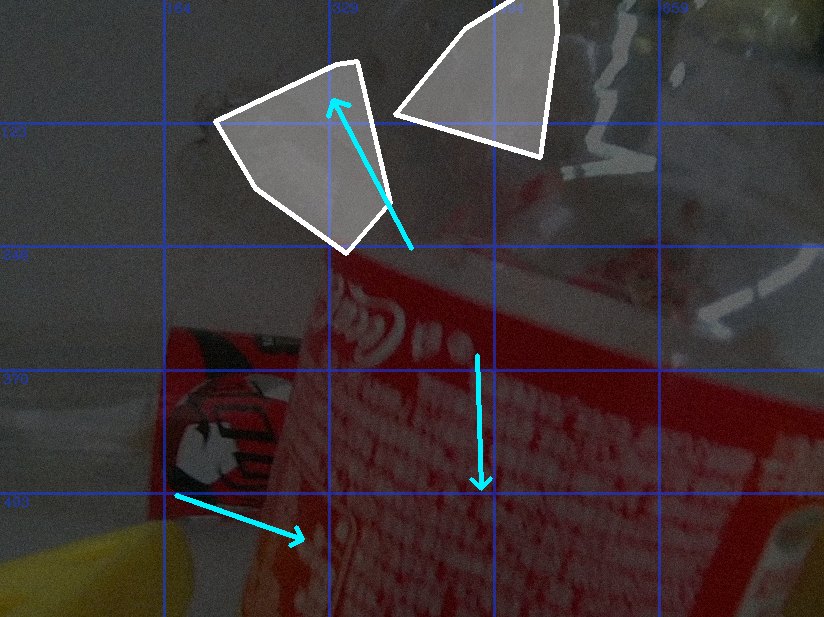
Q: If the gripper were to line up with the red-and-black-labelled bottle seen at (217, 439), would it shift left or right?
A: left
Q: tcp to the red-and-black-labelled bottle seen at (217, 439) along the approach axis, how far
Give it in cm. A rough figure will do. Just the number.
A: 8
